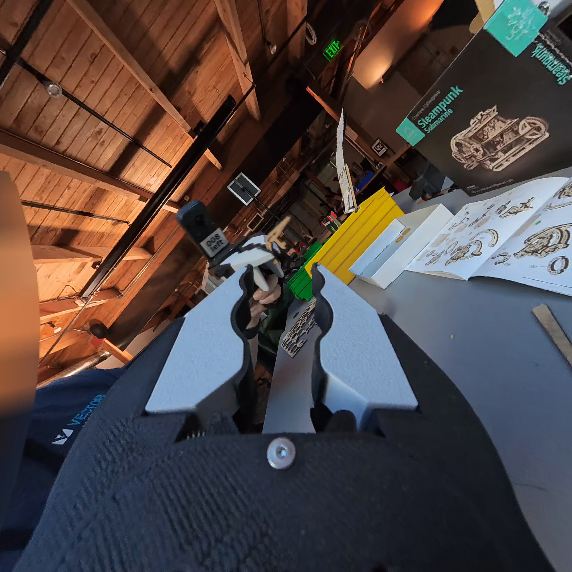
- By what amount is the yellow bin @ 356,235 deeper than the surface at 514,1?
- Relative to the surface at 514,1, the yellow bin @ 356,235 is further back by 15.9 inches.
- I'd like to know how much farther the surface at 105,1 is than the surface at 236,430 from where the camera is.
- From the viewpoint, the surface at 105,1 is farther than the surface at 236,430 by approximately 76.9 inches.
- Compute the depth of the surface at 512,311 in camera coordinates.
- The camera sees the surface at 512,311 at a depth of 7.7 inches.
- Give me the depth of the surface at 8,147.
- The distance from the camera to the surface at 8,147 comes out to 77.7 inches.
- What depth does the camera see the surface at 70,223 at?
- In this image, the depth of the surface at 70,223 is roughly 131.5 inches.
